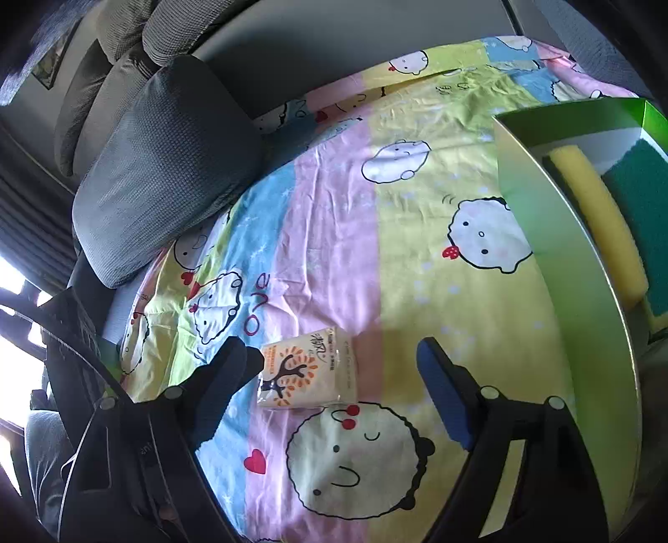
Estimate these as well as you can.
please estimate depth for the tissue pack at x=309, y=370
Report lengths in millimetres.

153 millimetres or so.

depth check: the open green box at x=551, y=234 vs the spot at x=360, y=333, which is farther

The spot at x=360, y=333 is further.

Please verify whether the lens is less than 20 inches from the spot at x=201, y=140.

yes

